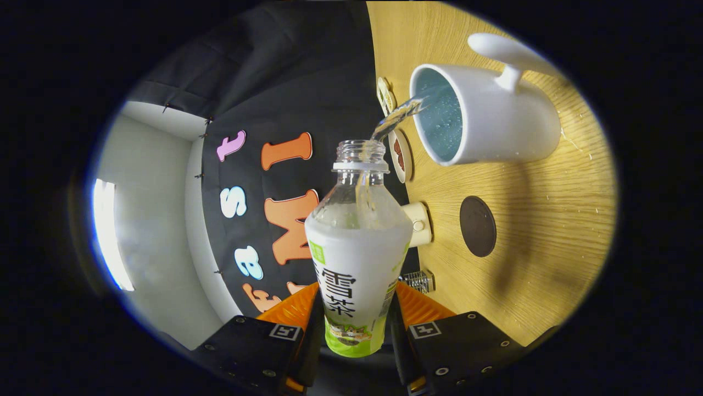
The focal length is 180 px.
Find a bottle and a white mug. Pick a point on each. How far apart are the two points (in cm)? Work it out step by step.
Bottle: at (357, 223), depth: about 7.9 cm
White mug: at (491, 121), depth: about 5.1 cm
Difference in the image plane: about 7.4 cm
Depth difference = 7.9 - 5.1 = 2.8 cm
Straight-line distance = sqrt(difference in the image plane^2 + depth difference^2) = sqrt(7.4^2 + 2.8^2) = 7.9 cm
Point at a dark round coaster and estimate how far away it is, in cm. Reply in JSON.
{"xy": [476, 220], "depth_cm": 19.9}
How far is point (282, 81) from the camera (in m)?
0.831
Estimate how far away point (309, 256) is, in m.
0.763
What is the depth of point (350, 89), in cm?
74.9
